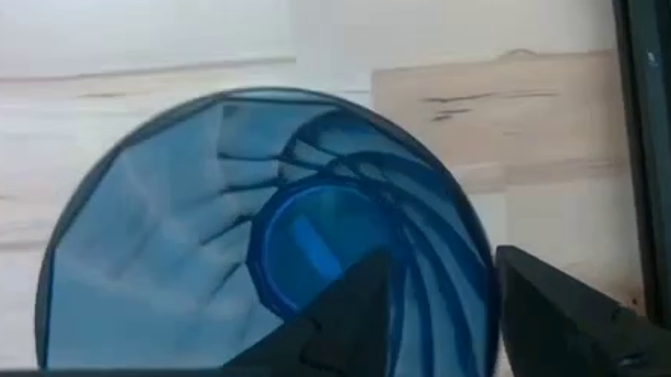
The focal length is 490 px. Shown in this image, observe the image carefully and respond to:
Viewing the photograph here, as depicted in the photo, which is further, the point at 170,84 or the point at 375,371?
the point at 170,84

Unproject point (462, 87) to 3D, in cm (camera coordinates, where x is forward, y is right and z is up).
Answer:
(20.3, 5.4, 4.3)

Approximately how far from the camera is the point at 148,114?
0.717 feet

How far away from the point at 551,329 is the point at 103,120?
20.3 centimetres

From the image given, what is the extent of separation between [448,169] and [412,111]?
29mm

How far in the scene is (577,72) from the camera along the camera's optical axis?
19.8 centimetres

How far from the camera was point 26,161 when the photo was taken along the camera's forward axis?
0.224m

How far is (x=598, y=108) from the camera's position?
19.7 centimetres

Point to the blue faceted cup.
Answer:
(267, 253)

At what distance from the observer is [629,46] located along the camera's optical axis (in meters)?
0.189

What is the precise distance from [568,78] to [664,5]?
4.6cm

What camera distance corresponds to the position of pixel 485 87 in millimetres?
202

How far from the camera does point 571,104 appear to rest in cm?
19.8

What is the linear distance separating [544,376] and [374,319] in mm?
29

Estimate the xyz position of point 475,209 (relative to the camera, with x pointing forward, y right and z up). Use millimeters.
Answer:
(203, 60, -9)

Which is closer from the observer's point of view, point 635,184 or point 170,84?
point 635,184

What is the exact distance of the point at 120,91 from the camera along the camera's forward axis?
0.220 m

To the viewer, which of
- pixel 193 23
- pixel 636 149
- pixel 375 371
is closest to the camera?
pixel 375 371

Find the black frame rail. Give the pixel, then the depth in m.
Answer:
(650, 102), 0.181 m
